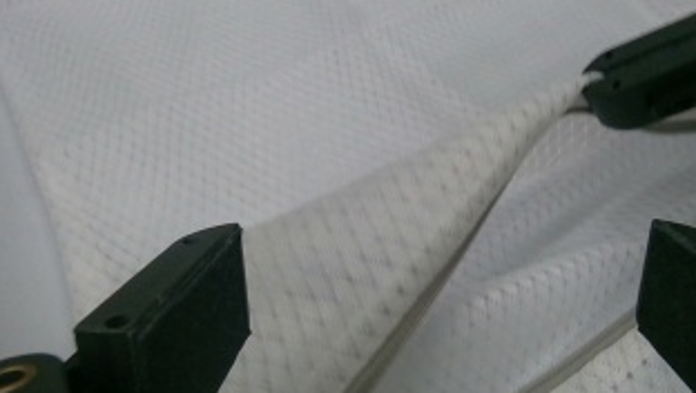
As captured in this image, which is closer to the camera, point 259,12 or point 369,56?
point 369,56

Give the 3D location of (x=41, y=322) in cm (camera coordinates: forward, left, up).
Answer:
(19.1, 11.5, -4.8)

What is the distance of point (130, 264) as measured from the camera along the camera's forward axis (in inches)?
8.05

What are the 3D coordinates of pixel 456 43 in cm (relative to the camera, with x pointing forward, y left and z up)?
(28.1, -6.3, 8.9)

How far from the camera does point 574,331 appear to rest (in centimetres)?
16.9

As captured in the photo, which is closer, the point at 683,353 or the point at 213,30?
the point at 683,353

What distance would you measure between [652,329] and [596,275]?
111mm

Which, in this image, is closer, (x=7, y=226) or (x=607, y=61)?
(x=607, y=61)

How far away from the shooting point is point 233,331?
0.301 feet

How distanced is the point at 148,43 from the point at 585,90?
0.245m

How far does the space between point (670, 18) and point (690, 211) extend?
6.00 inches

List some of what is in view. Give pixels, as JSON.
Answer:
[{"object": "white mesh garment", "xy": [288, 119]}, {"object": "pale hem band", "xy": [445, 275]}]

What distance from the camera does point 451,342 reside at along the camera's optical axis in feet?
0.552

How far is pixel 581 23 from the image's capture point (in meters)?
0.287

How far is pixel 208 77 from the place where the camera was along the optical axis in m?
0.273

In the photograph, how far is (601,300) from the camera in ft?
0.569

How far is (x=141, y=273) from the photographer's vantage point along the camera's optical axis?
81 mm

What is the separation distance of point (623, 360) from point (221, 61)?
246 mm
